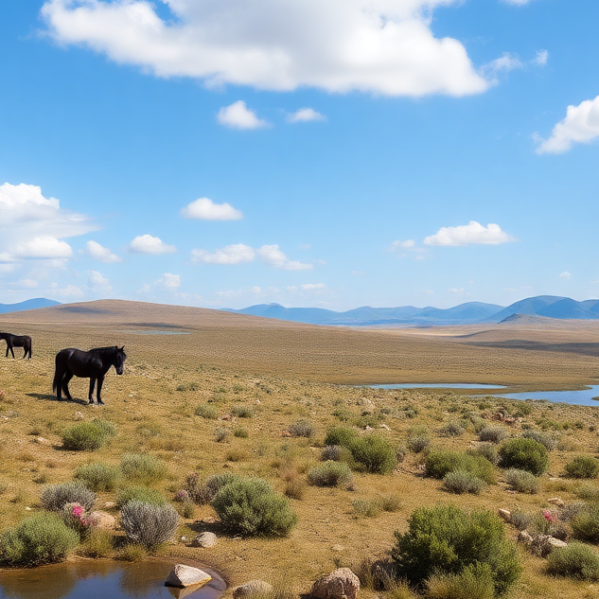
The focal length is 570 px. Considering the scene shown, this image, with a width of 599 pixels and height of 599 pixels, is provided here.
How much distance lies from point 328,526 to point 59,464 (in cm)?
753

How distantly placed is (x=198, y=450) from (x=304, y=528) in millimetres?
6617

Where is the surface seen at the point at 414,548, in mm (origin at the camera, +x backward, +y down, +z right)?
(-10223, 4202, 1956)

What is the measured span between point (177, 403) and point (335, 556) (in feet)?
53.7

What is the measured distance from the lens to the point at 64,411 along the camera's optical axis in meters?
21.2

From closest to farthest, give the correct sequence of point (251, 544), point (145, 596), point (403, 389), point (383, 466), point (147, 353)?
point (145, 596)
point (251, 544)
point (383, 466)
point (403, 389)
point (147, 353)

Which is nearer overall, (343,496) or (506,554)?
(506,554)

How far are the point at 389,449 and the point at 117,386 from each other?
50.9ft

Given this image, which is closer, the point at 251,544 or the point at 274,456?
the point at 251,544

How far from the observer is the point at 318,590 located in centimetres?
956

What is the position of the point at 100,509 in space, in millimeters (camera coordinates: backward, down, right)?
(-12696, 4394, -4189)

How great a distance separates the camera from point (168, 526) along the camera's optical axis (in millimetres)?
11220

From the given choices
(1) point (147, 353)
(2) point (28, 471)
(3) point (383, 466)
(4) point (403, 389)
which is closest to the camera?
(2) point (28, 471)

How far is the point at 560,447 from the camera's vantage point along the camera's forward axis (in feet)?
79.7

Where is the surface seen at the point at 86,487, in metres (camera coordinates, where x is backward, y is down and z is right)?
(-12.78, 3.98, -4.54)

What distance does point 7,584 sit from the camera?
932cm

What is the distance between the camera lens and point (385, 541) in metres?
12.2

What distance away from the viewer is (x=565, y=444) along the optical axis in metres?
24.8

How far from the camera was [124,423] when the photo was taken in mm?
21371

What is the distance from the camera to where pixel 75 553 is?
1071cm

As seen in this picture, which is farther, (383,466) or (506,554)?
(383,466)

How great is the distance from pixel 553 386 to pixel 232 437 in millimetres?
52062

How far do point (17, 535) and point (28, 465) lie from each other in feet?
19.6
